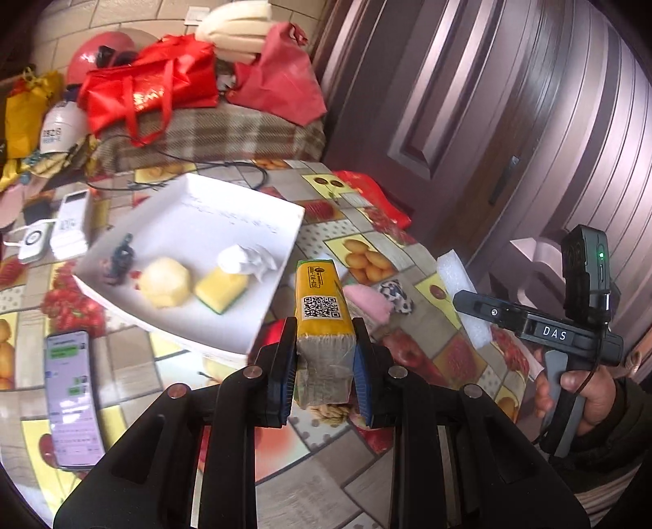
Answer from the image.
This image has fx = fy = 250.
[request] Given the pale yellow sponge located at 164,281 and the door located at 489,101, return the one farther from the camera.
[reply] the door
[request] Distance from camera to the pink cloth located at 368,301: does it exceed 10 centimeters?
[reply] yes
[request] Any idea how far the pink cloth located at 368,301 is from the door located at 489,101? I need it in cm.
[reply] 71.9 centimeters
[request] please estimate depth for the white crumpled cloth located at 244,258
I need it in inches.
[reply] 10.9 inches
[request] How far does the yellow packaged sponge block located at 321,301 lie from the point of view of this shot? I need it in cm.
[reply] 12.3 centimeters
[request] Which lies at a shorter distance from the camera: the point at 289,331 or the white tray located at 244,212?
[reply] the point at 289,331
